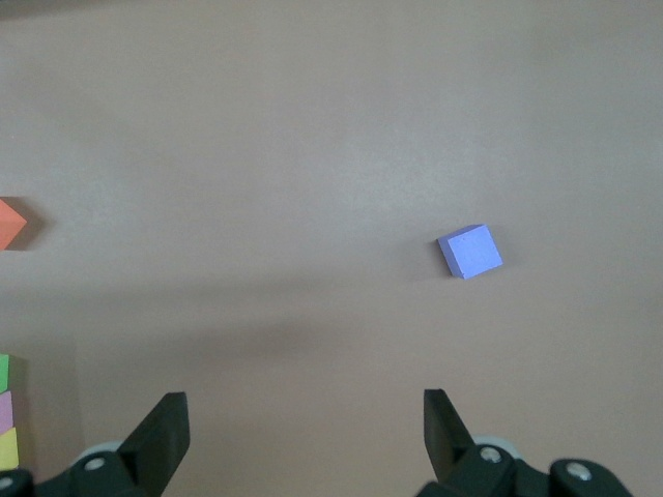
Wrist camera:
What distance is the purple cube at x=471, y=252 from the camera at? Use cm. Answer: 56.1 cm
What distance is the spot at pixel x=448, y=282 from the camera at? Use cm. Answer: 62.3 cm
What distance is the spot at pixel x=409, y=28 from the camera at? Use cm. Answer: 60.0 cm
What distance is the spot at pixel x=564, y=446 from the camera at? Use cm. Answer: 63.7 cm
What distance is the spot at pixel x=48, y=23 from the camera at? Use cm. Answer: 60.5 cm
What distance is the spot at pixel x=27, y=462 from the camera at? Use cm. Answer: 64.6 cm
